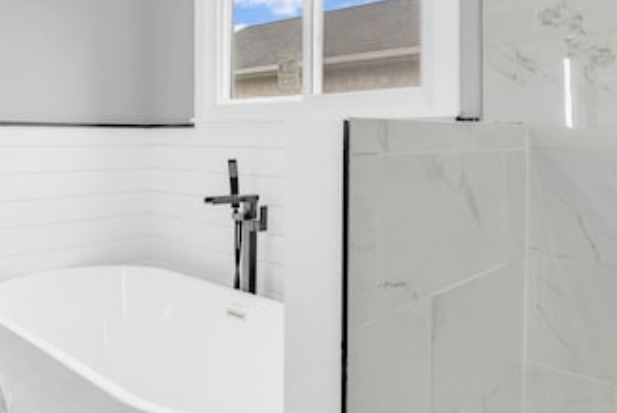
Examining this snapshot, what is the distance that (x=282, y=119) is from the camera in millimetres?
2466

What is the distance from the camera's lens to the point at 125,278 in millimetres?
2699

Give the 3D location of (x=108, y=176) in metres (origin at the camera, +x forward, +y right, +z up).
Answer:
(2.86, -1.04, 0.16)

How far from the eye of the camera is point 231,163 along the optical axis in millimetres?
2401

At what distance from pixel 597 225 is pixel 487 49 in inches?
22.9

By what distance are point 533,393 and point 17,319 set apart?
1.91 metres

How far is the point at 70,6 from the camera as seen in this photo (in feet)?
8.63

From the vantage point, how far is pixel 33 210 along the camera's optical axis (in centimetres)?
258

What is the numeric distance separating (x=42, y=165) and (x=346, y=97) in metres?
1.48

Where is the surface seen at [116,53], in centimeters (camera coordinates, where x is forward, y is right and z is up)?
(285, -102, 81)

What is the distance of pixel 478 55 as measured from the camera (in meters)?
1.74

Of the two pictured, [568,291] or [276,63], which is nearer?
[568,291]

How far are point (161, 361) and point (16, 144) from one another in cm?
118

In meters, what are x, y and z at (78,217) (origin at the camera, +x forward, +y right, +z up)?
(2.77, -1.15, -0.05)

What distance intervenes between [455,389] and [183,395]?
1488 millimetres

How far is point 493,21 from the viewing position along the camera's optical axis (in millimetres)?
1678

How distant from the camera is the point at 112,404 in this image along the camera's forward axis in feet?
4.97

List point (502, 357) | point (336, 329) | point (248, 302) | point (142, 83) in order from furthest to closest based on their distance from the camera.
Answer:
1. point (142, 83)
2. point (248, 302)
3. point (502, 357)
4. point (336, 329)

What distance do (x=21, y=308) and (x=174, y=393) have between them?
0.73 meters

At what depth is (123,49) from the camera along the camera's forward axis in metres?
2.88

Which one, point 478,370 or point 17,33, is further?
point 17,33

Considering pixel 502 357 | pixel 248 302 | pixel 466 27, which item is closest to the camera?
pixel 502 357

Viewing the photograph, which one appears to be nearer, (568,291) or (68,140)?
(568,291)
